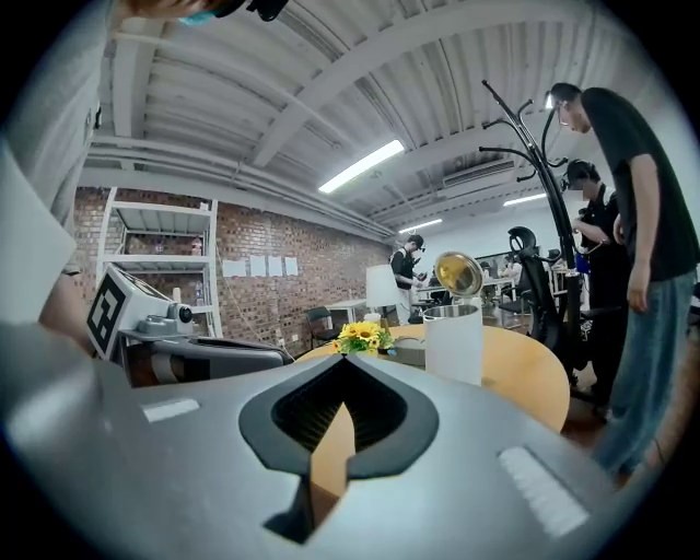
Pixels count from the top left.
Query: Of the teapot at pixel x=453, y=342 and pixel x=336, y=165, which sits deeper in the scene?
Options: the teapot at pixel x=453, y=342 | pixel x=336, y=165
Result: pixel x=336, y=165
Query: depth of pixel x=251, y=265
Options: 2.1 m | 4.1 m
Result: 2.1 m
Query: Compare the depth of pixel x=296, y=199 and pixel x=360, y=261. Which is farther?
Options: pixel x=296, y=199 | pixel x=360, y=261
Result: pixel x=360, y=261
Query: Can you tell if pixel x=293, y=229 is closer to the camera than pixel x=369, y=242?
Options: No | Yes
Result: Yes
Query: How much distance separates the camera from pixel x=270, y=201?
Options: 2.4 m | 1.6 m | 3.5 m
Result: 2.4 m
Query: Say how far the teapot at pixel x=453, y=342 is from pixel x=251, y=265.
Options: 4.7 m | 2.4 m | 0.6 m | 1.2 m
Result: 2.4 m
Query: What is the Euclidean distance between pixel x=336, y=165 and pixel x=369, y=242?
Options: 2.6 m | 4.5 m
Result: 2.6 m
